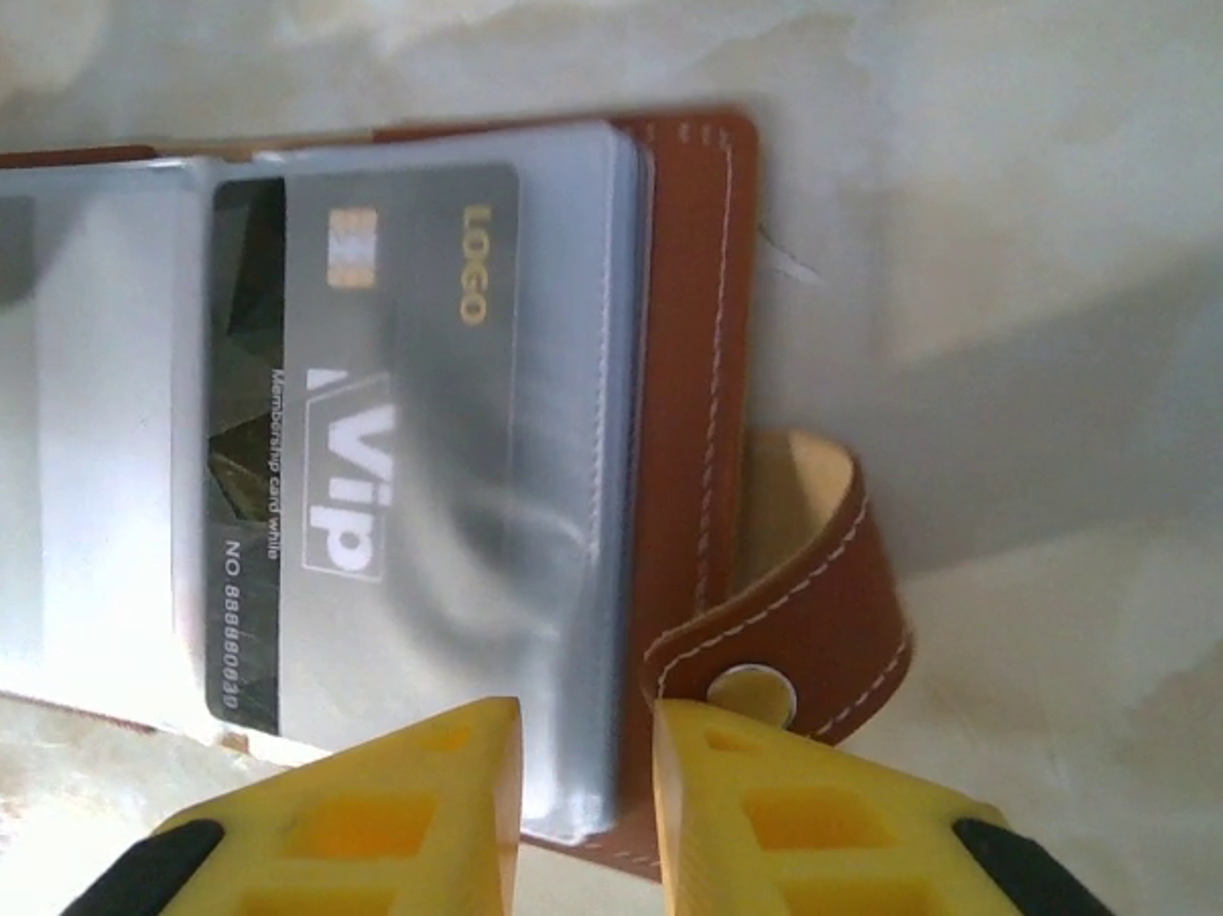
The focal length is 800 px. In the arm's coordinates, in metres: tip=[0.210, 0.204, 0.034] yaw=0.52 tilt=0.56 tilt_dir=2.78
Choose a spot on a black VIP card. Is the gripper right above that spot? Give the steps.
Black VIP card: pixel (366, 285)
Going straight down, the gripper lands at: (632, 694)
Error right in the image ≈ -0.037 m
Error up in the image ≈ 0.056 m
Image right, in the arm's axes = (cos(yaw), sin(yaw)) = (cos(0.52), sin(0.52)) = (0.868, 0.497)
Image up, in the arm's axes = (-sin(yaw), cos(yaw)) = (-0.497, 0.868)
Move = error right × image right + error up × image up = -0.037 × (0.868, 0.497) + 0.056 × (-0.497, 0.868) = (-0.060, 0.030) m
Target = tip + move = (0.210, 0.204) + (-0.060, 0.030) = (0.150, 0.234) m
Distance to move = √((-0.060)² + 0.030²) = 0.067 m
Lined up (within 0.02 m)? 0.067 ≥ 0.02, so no
